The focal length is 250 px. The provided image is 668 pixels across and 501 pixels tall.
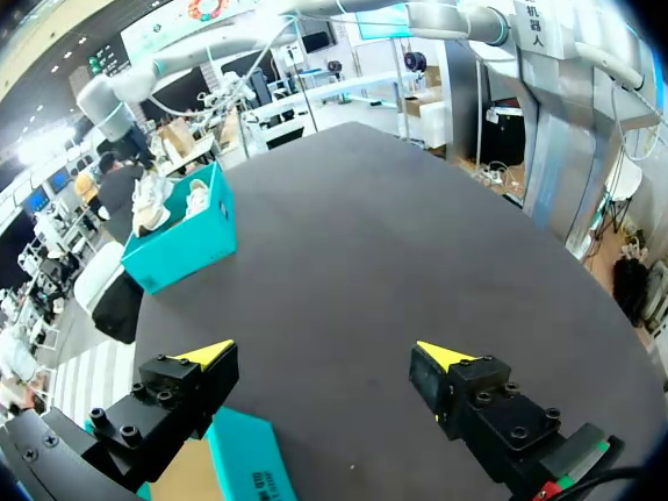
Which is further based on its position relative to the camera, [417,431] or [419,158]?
[419,158]

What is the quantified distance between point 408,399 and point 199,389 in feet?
0.960

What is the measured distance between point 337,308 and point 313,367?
10.8cm

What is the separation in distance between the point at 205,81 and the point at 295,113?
3.368m

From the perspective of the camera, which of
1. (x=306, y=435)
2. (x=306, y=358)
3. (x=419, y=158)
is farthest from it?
(x=419, y=158)

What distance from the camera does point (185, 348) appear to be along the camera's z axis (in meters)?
0.400

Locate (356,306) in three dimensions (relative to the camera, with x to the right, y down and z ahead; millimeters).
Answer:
(37, 92, 397)

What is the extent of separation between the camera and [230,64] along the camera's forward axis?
14.576 feet

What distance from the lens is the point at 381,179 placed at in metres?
0.656

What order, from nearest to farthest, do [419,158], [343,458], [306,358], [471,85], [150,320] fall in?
1. [343,458]
2. [306,358]
3. [150,320]
4. [419,158]
5. [471,85]

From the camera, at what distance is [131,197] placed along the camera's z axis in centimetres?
134.4

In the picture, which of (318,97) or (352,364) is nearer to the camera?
(352,364)

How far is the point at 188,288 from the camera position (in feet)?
1.708

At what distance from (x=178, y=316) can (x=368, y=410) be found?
447mm

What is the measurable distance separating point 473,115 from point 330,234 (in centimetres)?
204.5

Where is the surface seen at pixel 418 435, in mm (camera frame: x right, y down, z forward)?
(110, 233, 233)

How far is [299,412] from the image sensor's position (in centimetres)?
28.9

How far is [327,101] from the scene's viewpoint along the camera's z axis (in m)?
4.800

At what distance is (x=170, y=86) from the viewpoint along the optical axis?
162.73 inches

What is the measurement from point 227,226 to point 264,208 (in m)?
0.142

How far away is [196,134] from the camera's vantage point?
3.255 metres

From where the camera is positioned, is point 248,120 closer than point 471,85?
No

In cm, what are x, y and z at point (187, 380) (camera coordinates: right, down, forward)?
(-4.8, 4.3, 6.2)
